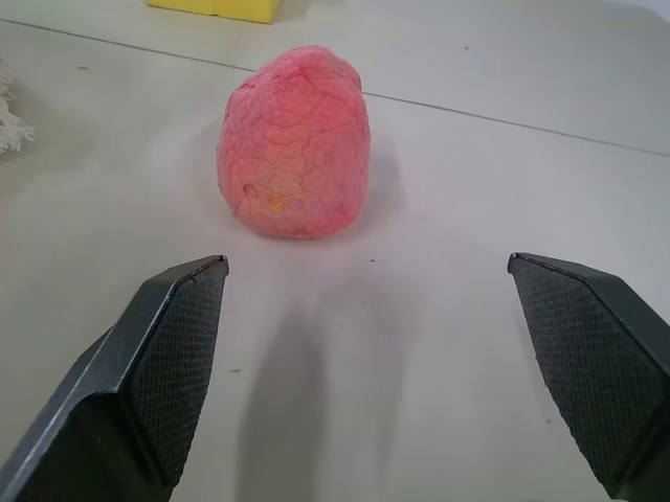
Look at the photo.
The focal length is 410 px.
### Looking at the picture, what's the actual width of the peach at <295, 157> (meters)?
0.054

